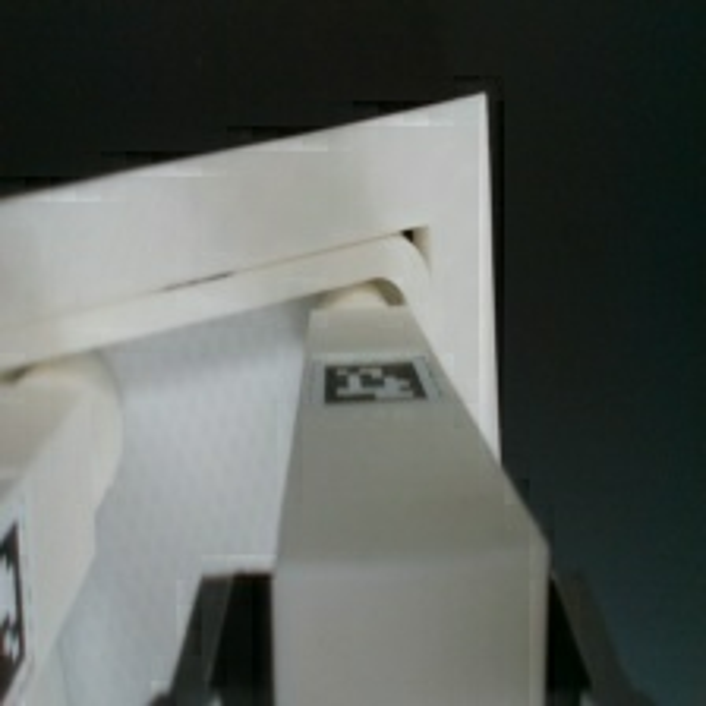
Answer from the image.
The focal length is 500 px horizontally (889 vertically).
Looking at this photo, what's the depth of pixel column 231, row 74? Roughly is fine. Along the camera's viewing axis, pixel column 231, row 74 is 18 centimeters out.
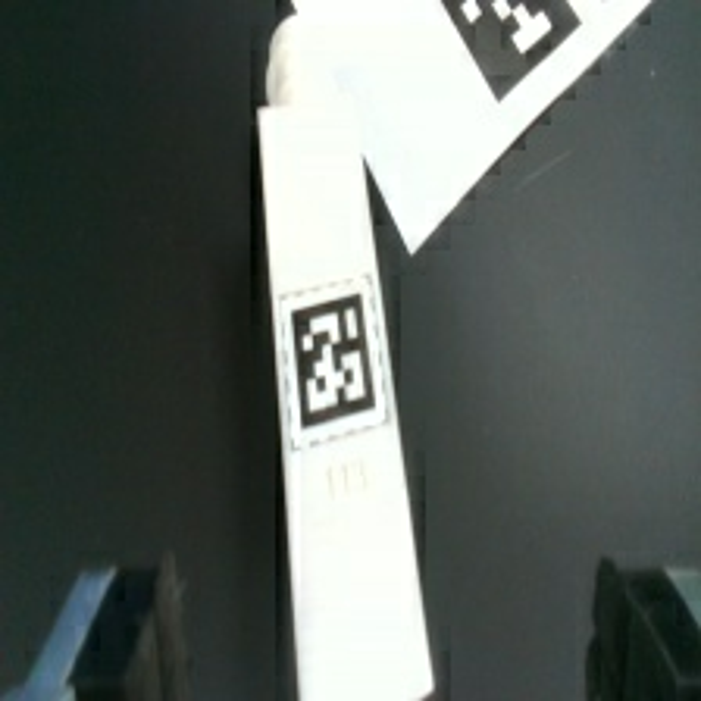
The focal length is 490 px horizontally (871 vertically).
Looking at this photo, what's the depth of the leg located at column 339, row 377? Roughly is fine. Along the camera's viewing axis, the leg located at column 339, row 377 is 13 centimeters out.
